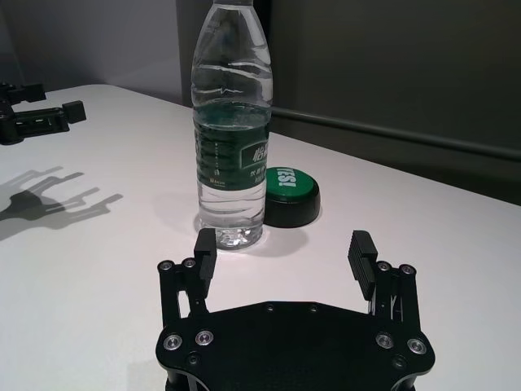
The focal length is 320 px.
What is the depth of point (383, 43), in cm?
68.8
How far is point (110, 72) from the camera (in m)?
0.731
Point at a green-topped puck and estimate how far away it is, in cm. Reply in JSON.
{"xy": [291, 191], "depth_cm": 32.0}
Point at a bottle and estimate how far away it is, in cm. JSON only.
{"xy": [232, 81], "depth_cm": 22.4}
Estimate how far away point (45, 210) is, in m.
0.335
